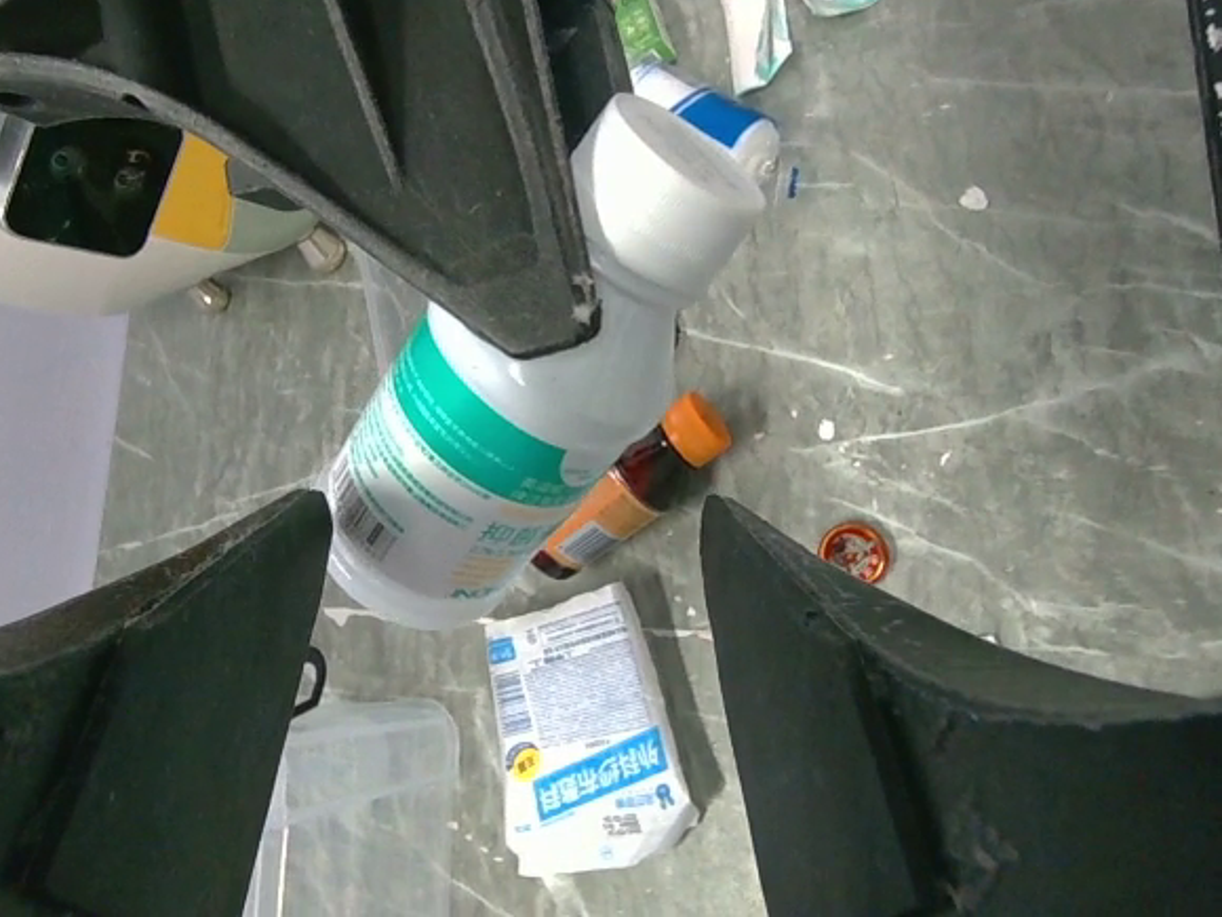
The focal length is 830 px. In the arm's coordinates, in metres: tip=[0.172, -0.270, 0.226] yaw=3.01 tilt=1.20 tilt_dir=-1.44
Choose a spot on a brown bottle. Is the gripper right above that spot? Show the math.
Brown bottle: pixel (643, 485)
Going straight down, the gripper lands at: (552, 520)
Error right in the image ~ -0.076 m (measured in the arm's xy plane; from this camera angle, the point appears right of the landing spot)
Error up in the image ~ 0.038 m
Image right, in the arm's axes = (cos(yaw), sin(yaw)) = (cos(3.01), sin(3.01)) = (-0.991, 0.131)
Image up, in the arm's axes = (-sin(yaw), cos(yaw)) = (-0.131, -0.991)
Move = error right * image right + error up * image up = -0.076 * (-0.991, 0.131) + 0.038 * (-0.131, -0.991) = (0.070, -0.048) m
Goal = tip + move = (0.172, -0.270) + (0.070, -0.048) = (0.242, -0.318) m
Length of the move = sqrt(0.070**2 + (-0.048)**2) = 0.085 m
Lined up (within 0.02 m)? 0.085 >= 0.02, so no
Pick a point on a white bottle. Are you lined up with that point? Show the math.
White bottle: pixel (475, 447)
Going straight down, the gripper lands at: (552, 520)
Error right in the image ~ 0.002 m
Error up in the image ~ 0.009 m
Image right, in the arm's axes = (cos(yaw), sin(yaw)) = (cos(3.01), sin(3.01)) = (-0.991, 0.131)
Image up, in the arm's axes = (-sin(yaw), cos(yaw)) = (-0.131, -0.991)
Move = error right * image right + error up * image up = 0.002 * (-0.991, 0.131) + 0.009 * (-0.131, -0.991) = (-0.003, -0.009) m
Goal = tip + move = (0.172, -0.270) + (-0.003, -0.009) = (0.169, -0.279) m
Length of the move = sqrt((-0.003)**2 + (-0.009)**2) = 0.009 m
Lined up (within 0.02 m)? 0.009 < 0.02, so yes
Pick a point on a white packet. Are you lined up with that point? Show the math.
White packet: pixel (597, 791)
Going straight down, the gripper lands at: (552, 520)
Error right in the image ~ -0.114 m (measured in the arm's xy plane; from this camera angle, the point appears right of the landing spot)
Error up in the image ~ -0.086 m
Image right, in the arm's axes = (cos(yaw), sin(yaw)) = (cos(3.01), sin(3.01)) = (-0.991, 0.131)
Image up, in the arm's axes = (-sin(yaw), cos(yaw)) = (-0.131, -0.991)
Move = error right * image right + error up * image up = -0.114 * (-0.991, 0.131) + (-0.086) * (-0.131, -0.991) = (0.124, 0.070) m
Goal = tip + move = (0.172, -0.270) + (0.124, 0.070) = (0.296, -0.200) m
Length of the move = sqrt(0.124**2 + 0.070**2) = 0.142 m
Lined up (within 0.02 m)? 0.142 >= 0.02, so no
